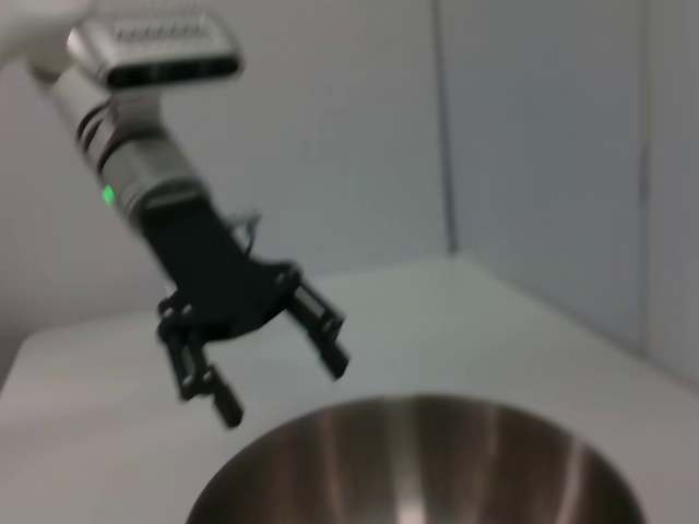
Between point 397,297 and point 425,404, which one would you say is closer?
point 425,404

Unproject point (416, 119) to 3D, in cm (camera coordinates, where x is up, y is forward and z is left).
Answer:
(19.9, 91.4, -8.2)

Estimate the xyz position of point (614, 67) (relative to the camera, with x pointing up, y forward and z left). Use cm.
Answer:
(17.1, 57.9, -22.3)

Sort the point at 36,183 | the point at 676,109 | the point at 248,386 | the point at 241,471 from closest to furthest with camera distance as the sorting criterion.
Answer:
1. the point at 241,471
2. the point at 676,109
3. the point at 248,386
4. the point at 36,183

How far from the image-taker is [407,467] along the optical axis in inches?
16.62

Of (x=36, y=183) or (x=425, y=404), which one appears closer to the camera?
(x=425, y=404)

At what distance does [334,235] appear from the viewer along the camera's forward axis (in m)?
0.935

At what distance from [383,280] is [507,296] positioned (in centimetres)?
17.6

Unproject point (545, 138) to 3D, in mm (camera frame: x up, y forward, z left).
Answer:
(133, 704, -200)

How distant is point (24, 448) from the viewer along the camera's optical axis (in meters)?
0.589

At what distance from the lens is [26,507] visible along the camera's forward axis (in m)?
0.509

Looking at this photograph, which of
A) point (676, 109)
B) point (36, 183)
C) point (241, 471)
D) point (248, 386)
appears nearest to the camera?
point (241, 471)

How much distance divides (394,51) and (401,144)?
0.402 ft

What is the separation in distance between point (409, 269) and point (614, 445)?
0.465 metres

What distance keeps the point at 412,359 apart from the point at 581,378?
162 mm

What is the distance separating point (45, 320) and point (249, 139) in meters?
0.352

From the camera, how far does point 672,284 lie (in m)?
0.567

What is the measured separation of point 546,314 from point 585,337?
0.226 ft

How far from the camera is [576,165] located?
0.663 metres

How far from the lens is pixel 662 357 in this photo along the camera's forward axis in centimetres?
60.0

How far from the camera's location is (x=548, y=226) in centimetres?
73.5

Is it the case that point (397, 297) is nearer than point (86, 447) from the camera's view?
No

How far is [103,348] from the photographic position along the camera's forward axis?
0.773 meters
